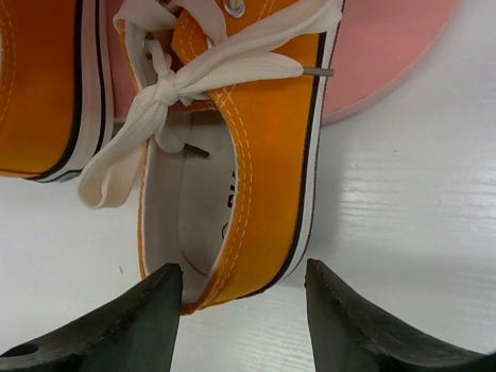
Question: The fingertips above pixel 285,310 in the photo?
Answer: Yes.

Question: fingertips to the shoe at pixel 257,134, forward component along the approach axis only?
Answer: 3.9cm.

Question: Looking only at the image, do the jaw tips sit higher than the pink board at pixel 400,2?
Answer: No.

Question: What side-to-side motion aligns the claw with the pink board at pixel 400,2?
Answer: It's 7.0cm right.

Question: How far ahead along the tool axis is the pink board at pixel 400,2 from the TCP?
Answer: 11.3cm along the approach axis.

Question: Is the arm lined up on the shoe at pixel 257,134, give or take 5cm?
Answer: yes

